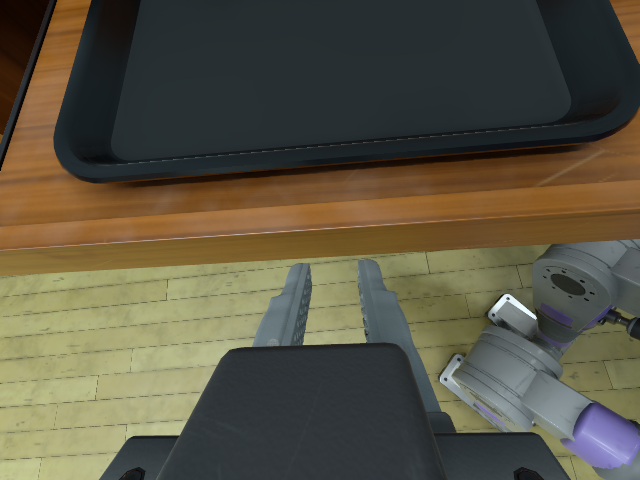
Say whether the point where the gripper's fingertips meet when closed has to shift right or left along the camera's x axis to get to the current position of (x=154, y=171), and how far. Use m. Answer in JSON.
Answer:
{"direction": "left", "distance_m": 0.105}

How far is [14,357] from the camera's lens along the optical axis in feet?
2.782

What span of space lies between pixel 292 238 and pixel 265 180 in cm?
4.5

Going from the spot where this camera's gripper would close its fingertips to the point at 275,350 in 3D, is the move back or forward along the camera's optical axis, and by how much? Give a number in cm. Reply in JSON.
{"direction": "back", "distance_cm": 11.9}

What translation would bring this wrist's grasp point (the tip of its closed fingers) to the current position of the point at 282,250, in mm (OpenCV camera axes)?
(-33, -13, 21)

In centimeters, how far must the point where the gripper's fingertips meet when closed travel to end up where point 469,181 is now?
9.6

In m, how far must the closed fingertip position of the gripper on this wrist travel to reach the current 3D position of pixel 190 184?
0.110

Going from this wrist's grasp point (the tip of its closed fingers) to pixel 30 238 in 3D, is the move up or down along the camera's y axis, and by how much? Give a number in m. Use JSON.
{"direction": "up", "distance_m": 0.021}

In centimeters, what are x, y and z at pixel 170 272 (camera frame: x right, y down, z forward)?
(-45.4, 9.9, 87.8)

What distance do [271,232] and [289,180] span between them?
0.141 feet

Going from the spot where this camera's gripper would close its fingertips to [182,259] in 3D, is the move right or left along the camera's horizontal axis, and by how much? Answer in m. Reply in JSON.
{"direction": "left", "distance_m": 0.104}

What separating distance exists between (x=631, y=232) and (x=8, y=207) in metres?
0.403

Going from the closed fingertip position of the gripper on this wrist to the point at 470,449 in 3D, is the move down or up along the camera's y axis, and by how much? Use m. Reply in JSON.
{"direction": "down", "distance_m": 0.017}

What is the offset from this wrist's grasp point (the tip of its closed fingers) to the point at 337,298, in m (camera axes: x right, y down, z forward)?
(0.040, 0.143, 0.639)

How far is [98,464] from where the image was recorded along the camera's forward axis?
742 mm

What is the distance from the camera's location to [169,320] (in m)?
0.835

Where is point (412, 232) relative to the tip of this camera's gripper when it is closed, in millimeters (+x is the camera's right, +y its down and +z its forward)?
(43, -24, -5)

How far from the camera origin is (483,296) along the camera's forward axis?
0.770m

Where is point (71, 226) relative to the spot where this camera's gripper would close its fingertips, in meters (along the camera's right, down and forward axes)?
(-0.153, -0.028, 0.001)

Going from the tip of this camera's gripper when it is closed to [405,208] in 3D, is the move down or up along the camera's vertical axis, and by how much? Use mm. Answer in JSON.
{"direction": "up", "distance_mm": 36}
